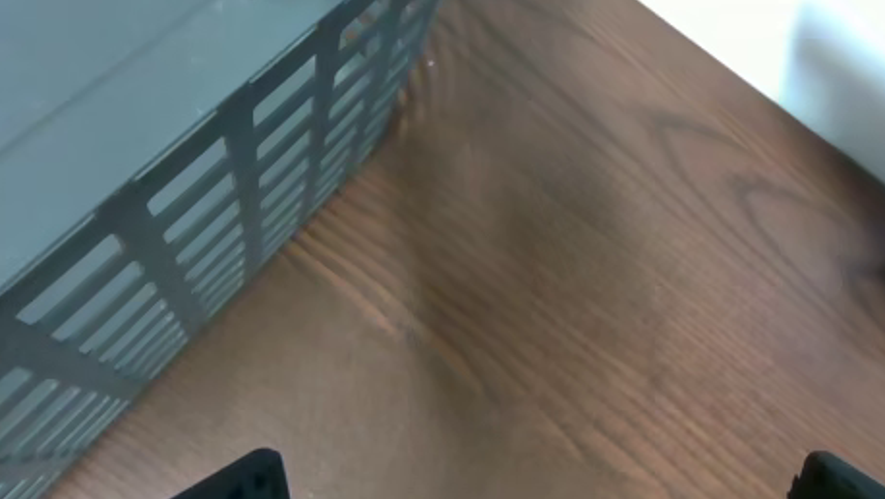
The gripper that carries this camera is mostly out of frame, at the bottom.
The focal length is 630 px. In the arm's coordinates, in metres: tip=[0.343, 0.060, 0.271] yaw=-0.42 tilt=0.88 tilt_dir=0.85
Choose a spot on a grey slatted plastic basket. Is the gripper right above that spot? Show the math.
Grey slatted plastic basket: at (74, 285)
Going straight down, the gripper lands at: (359, 497)
Offset right in the picture ≈ -0.090 m
Offset up in the picture ≈ 0.045 m
Picture right, in the arm's axes = (cos(yaw), sin(yaw)) = (cos(-0.42), sin(-0.42)) = (0.913, -0.408)
Picture up, in the arm's axes = (-sin(yaw), cos(yaw)) = (0.408, 0.913)
Move = offset right · picture right + offset up · picture up = -0.090 · (0.913, -0.408) + 0.045 · (0.408, 0.913) = (-0.064, 0.078) m
Goal = tip + move = (0.343, 0.060) + (-0.064, 0.078) = (0.279, 0.138) m
Length of the move = √((-0.064)² + 0.078²) = 0.101 m
Lined up (within 0.02 m)? 0.101 ≥ 0.02, so no
